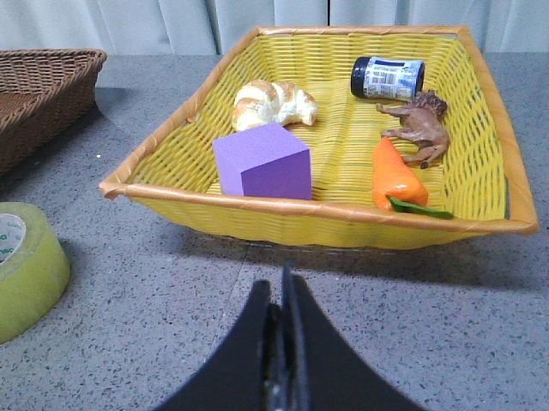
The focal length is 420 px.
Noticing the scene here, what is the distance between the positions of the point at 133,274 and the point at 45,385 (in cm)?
9.6

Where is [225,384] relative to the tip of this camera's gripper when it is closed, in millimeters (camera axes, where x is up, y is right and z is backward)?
(2, -10, 49)

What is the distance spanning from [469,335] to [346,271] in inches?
3.57

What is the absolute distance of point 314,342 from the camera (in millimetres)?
80

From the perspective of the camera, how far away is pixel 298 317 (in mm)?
89

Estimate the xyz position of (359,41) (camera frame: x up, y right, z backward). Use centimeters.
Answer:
(20.3, 11.6, -55.9)

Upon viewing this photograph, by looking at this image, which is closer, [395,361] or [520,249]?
[395,361]

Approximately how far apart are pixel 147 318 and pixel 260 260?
0.094m

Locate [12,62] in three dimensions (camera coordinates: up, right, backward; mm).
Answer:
(195, -378, -622)

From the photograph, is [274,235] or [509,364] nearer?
[509,364]

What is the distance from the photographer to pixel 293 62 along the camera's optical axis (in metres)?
0.581

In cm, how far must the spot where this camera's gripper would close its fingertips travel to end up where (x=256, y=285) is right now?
1.4

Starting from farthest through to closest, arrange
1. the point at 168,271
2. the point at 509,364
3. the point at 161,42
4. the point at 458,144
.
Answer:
the point at 161,42 > the point at 458,144 > the point at 168,271 > the point at 509,364

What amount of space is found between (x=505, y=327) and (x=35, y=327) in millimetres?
321

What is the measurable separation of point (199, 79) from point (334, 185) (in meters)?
0.357

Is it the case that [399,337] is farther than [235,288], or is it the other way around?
[235,288]

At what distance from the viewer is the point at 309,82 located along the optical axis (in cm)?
58.5

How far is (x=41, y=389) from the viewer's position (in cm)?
26.5

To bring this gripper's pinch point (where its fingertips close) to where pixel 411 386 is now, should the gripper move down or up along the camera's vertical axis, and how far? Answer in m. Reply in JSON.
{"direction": "down", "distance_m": 0.080}

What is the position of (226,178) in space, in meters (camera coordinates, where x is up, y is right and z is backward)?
(0.014, -0.037, -0.344)

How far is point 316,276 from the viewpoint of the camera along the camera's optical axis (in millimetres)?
320

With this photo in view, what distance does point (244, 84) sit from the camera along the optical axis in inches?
20.52

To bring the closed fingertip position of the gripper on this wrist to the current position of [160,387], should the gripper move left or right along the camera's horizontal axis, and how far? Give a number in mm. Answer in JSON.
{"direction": "left", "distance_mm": 71}

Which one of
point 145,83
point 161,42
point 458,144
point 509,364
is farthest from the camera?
point 161,42

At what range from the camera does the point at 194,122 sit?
0.428 meters

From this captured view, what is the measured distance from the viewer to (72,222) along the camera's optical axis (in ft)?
1.305

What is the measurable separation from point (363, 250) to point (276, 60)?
34.2 centimetres
